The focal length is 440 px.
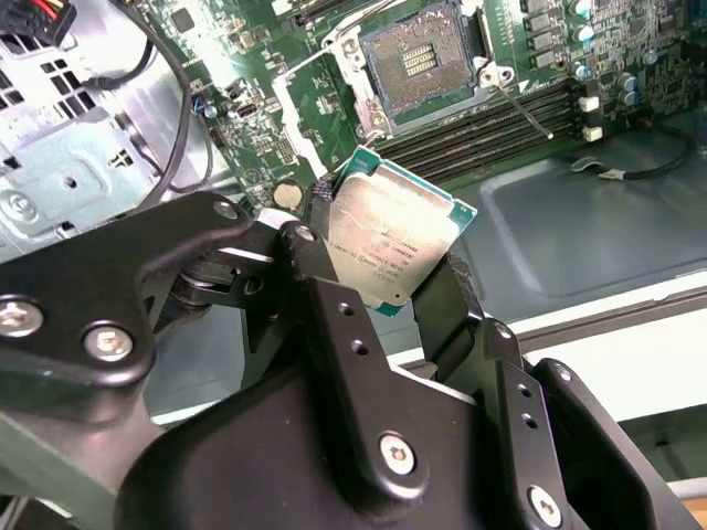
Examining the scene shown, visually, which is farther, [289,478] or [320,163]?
[320,163]

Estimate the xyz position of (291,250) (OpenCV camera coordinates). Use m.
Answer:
(-0.015, -0.003, 0.109)

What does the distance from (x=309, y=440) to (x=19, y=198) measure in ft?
0.803

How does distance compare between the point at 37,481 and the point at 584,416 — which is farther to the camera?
the point at 584,416

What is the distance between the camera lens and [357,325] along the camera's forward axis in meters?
0.087

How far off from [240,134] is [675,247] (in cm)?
25.5

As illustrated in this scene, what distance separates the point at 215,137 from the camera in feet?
0.946

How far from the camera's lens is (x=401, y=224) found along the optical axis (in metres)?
0.147

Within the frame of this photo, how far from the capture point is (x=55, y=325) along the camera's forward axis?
0.061m

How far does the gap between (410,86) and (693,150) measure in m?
0.164

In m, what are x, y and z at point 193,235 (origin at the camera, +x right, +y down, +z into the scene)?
(-0.034, -0.006, 0.094)

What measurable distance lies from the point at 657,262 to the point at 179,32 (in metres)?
0.284

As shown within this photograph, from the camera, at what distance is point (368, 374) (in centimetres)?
7.6

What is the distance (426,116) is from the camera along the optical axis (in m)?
0.280

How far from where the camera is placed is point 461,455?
78 mm

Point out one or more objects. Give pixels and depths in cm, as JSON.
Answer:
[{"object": "cpu", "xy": [389, 246], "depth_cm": 15.2}]

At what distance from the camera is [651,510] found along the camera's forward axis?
0.081 m

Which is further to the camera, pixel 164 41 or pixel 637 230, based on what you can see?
pixel 164 41
